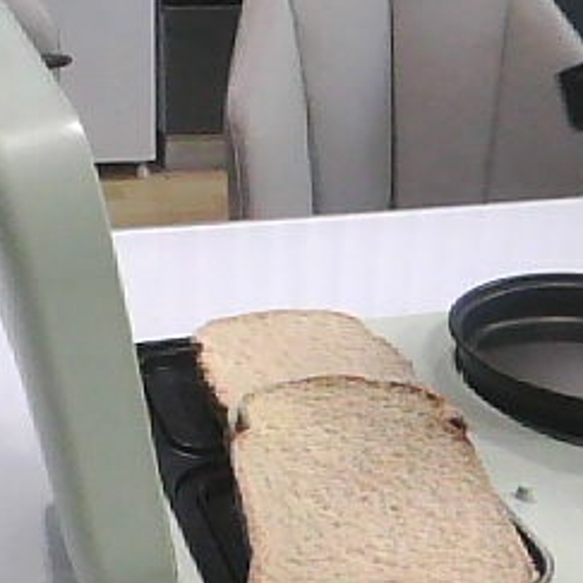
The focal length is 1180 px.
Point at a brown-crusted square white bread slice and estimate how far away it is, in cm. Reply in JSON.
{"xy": [377, 521], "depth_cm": 45.4}
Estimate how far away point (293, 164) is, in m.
1.383
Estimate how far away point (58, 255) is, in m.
0.324
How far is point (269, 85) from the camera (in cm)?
133.7
